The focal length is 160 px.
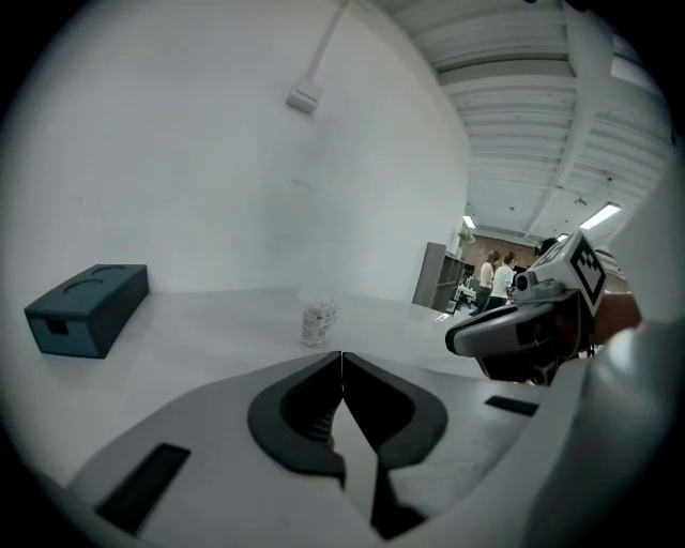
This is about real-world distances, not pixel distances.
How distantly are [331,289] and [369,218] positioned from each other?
0.324 m

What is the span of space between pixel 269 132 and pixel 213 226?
285 mm

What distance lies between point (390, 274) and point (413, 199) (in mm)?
438

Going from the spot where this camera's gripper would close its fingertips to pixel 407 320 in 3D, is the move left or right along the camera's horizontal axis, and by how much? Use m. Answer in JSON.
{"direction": "right", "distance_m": 0.184}

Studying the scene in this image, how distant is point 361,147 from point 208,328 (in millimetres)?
704

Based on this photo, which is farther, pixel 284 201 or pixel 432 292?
pixel 432 292

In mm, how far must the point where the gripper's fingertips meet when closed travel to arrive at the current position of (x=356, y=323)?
277

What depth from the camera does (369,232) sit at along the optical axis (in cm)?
65.8

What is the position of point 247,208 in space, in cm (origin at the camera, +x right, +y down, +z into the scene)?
(-23.9, -16.6, 36.1)

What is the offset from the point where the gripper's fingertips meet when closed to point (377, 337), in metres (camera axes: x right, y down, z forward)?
(0.068, 0.085, 0.221)

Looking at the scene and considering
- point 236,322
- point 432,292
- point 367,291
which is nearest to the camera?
point 236,322

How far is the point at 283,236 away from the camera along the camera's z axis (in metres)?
0.442

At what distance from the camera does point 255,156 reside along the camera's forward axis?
32.9 cm

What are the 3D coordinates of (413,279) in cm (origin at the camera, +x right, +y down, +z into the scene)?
(48.7, 4.3, 104.9)

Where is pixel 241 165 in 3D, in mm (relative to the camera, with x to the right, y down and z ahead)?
(-248, -268, 318)

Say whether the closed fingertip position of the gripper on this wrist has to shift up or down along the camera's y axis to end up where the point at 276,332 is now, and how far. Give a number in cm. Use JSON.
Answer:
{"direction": "down", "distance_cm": 5.6}

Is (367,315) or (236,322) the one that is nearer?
(236,322)

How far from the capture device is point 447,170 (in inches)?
41.28

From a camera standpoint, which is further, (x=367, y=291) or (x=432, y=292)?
(x=432, y=292)

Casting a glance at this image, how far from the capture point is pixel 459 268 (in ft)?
4.657

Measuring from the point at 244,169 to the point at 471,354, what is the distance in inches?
20.54

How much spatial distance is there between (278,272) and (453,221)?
1.618m

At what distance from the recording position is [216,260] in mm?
348

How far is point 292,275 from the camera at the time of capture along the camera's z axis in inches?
19.48

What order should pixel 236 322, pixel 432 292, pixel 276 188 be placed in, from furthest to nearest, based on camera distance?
pixel 432 292, pixel 276 188, pixel 236 322

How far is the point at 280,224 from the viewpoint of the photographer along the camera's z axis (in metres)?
0.427

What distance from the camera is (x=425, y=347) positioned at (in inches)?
12.36
